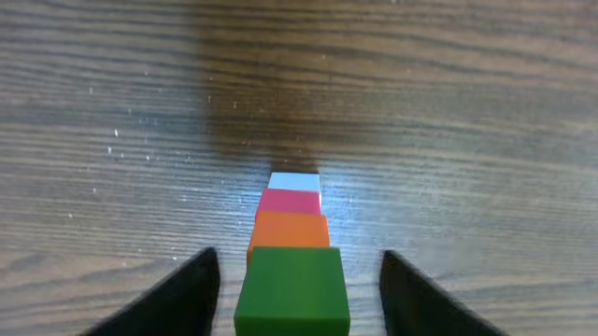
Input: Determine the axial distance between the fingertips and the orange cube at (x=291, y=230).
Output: 0.9 centimetres
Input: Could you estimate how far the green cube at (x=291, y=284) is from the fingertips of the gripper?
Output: 2.4 centimetres
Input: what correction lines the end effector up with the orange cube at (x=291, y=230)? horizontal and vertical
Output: left 0.2 centimetres, then up 0.7 centimetres
